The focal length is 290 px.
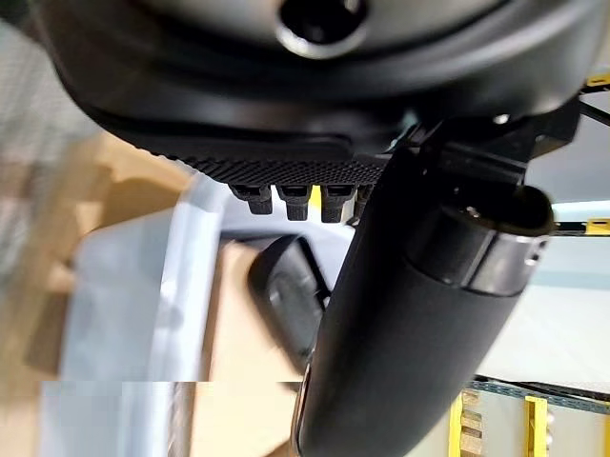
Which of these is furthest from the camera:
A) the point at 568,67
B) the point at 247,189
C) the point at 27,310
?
the point at 27,310

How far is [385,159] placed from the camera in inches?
2.90

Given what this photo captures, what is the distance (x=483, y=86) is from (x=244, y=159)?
0.05 meters

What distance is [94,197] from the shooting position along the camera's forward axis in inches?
16.86

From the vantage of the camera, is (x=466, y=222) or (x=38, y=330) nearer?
(x=466, y=222)

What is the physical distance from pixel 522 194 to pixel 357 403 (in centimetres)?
6.0

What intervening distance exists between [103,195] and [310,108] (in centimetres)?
50.8

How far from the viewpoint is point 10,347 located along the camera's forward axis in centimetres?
37.0

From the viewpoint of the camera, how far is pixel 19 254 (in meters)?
0.40

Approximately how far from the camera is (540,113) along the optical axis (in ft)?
0.16

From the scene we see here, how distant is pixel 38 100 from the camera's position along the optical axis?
48.9cm

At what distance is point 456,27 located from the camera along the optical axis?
37 millimetres

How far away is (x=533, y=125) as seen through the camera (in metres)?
0.05

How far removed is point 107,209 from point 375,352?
508 millimetres

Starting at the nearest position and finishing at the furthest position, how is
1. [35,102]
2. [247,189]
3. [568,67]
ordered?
[568,67] < [247,189] < [35,102]

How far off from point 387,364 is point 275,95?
59 millimetres

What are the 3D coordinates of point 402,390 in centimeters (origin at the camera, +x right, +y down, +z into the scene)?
(2.0, 3.5, 6.8)

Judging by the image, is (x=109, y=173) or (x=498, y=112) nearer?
(x=498, y=112)

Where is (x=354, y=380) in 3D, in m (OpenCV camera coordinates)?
(0.009, 0.033, 0.070)

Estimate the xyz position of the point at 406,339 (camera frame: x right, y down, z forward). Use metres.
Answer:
(0.019, 0.021, 0.061)

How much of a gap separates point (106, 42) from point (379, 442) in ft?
0.34

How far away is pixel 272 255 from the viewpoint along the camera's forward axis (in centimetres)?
39.3

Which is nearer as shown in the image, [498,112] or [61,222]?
[498,112]
